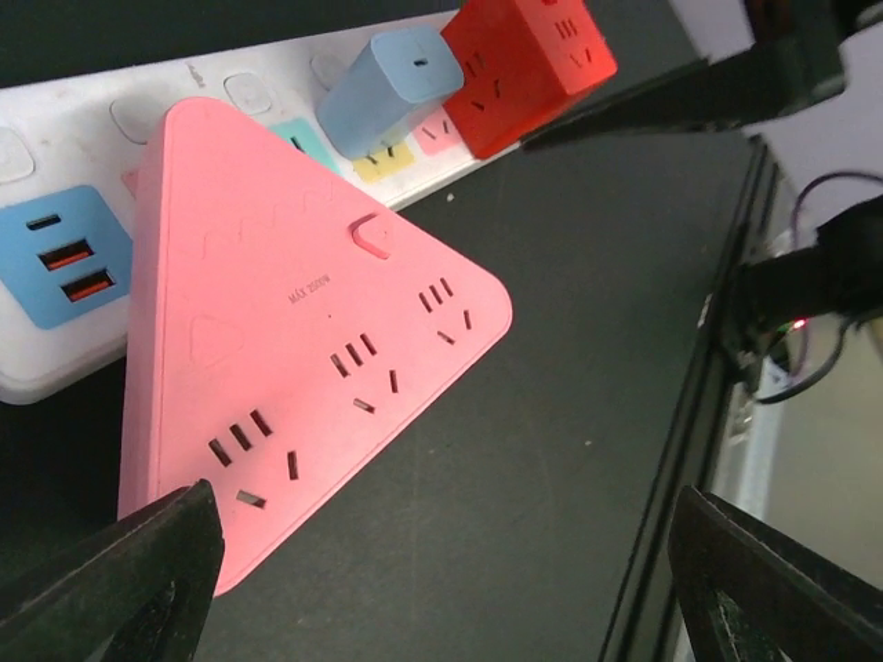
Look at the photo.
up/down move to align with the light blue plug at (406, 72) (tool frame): 7.3 cm up
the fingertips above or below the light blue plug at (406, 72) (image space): below
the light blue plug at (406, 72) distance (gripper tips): 16.0 cm
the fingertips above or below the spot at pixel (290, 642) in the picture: above
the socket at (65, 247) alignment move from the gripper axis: 10.7 cm left, 2.9 cm up
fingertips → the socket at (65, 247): 13.2 cm
